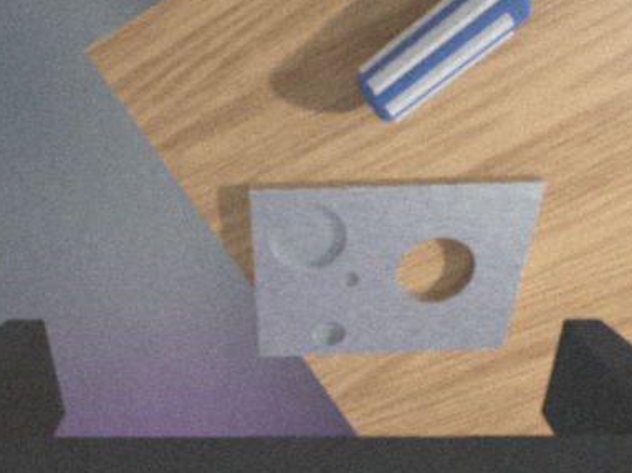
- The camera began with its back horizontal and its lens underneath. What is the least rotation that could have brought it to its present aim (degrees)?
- Approximately 31°.
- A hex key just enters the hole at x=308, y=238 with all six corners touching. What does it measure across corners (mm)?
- Approximately 40mm.
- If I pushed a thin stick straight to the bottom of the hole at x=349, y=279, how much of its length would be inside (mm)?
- Approximately 3mm.
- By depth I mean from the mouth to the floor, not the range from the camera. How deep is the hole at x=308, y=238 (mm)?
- Approximately 4mm.
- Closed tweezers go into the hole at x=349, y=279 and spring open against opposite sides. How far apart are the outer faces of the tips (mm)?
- Approximately 10mm.
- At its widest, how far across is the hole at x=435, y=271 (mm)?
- Approximately 43mm.
